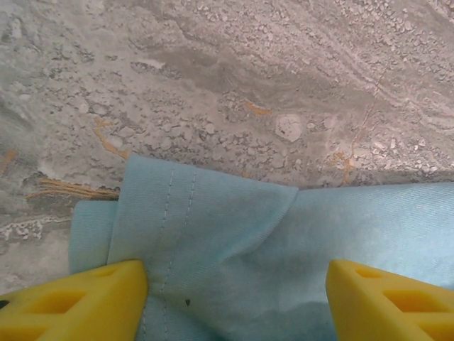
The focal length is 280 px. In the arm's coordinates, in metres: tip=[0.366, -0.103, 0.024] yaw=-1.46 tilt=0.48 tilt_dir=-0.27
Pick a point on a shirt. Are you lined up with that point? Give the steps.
Shirt: at (234, 241)
Going straight down, the gripper lands at: (233, 273)
Gap right in the image ≈ 0.000 m
Gap up in the image ≈ 0.010 m
Image right, in the arm's axes = (cos(yaw), sin(yaw)) = (cos(-1.46), sin(-1.46)) = (0.111, -0.994)
Image up, in the arm's axes = (-sin(yaw), cos(yaw)) = (0.994, 0.111)
Move = gap right × image right + gap up × image up = 0.000 × (0.111, -0.994) + 0.010 × (0.994, 0.111) = (0.010, 0.001) m
Target = tip + move = (0.366, -0.103) + (0.010, 0.001) = (0.376, -0.102) m
Length of the move = √(0.010² + 0.001²) = 0.010 m
Lined up (within 0.02 m)? 0.010 < 0.02, so yes
